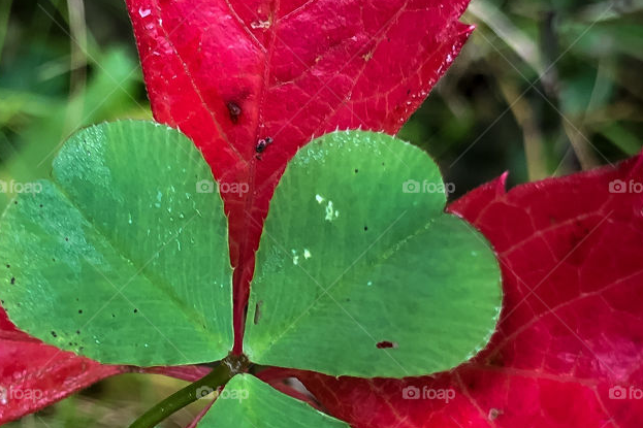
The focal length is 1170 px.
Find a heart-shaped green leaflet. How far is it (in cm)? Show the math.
Position in the image: (367, 266)
Edge pixels: (286, 168), (455, 364)
Span in the image = √((455 − 286)² + (364 − 168)²) = 259 px
True span ≈ 2.0 cm
Depth = focal length × true span ÷ span in the image = 1170 × 2.0 ÷ 259 = 9.0 cm
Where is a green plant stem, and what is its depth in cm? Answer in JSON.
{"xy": [163, 414], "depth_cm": 9.7}
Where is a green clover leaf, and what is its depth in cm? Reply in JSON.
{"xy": [302, 313], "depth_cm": 9.3}
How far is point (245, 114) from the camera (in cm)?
9.7
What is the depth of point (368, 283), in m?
0.092
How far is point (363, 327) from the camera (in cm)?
9.1
